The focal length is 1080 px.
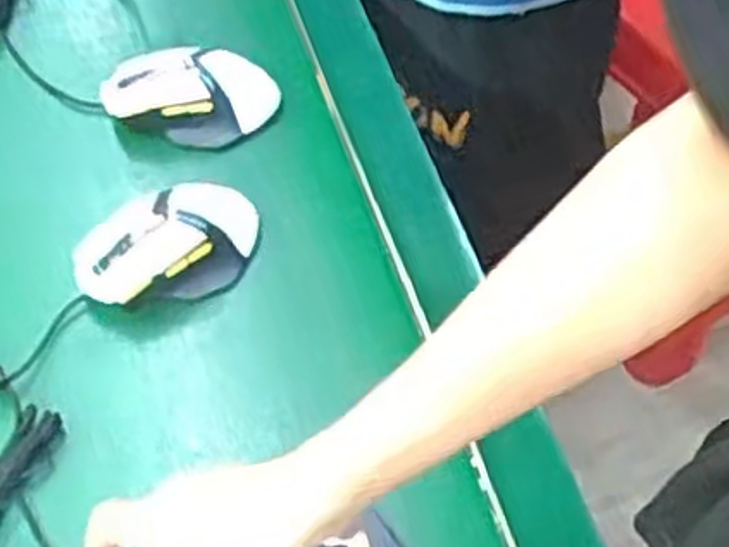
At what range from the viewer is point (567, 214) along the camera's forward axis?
447 mm

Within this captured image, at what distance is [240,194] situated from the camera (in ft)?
2.44

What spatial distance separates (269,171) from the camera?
2.525 ft

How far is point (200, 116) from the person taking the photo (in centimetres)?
76.8

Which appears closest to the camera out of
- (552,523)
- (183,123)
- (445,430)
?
(445,430)

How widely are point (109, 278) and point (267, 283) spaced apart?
0.10 metres

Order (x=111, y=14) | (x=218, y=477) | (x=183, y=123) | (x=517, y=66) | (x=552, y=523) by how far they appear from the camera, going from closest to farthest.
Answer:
1. (x=218, y=477)
2. (x=552, y=523)
3. (x=183, y=123)
4. (x=111, y=14)
5. (x=517, y=66)

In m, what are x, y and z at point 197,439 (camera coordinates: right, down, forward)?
(-0.100, 0.100, 0.657)

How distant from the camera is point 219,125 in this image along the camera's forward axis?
773 millimetres

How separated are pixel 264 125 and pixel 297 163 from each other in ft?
0.12

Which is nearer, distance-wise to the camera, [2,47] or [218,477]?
[218,477]

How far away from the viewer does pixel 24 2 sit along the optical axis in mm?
857

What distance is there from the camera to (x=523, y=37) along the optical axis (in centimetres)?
93.6

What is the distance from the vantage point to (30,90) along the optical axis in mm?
828

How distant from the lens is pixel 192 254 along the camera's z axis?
27.30 inches

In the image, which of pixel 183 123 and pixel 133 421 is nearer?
pixel 133 421

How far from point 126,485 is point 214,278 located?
0.14 metres

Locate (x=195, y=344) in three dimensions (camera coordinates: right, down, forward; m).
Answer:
(-0.107, 0.045, 0.698)

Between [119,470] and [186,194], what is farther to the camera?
[186,194]

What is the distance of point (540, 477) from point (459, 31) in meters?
0.43

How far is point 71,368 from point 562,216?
0.36 metres

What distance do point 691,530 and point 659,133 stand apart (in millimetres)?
167

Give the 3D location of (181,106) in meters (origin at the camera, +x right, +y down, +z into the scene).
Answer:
(-0.126, -0.116, 0.766)
